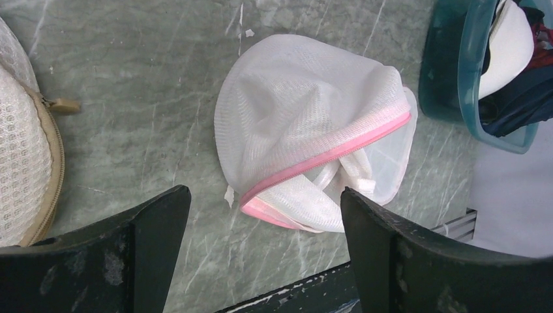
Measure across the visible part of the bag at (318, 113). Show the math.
Physical size ≈ 15.1 cm
Edges: (281, 225), (340, 49)
Size in pixels = √((340 − 281)² + (225 − 49)²) = 186 px
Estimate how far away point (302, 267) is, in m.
0.326
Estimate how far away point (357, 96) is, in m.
0.179
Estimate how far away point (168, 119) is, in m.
0.210
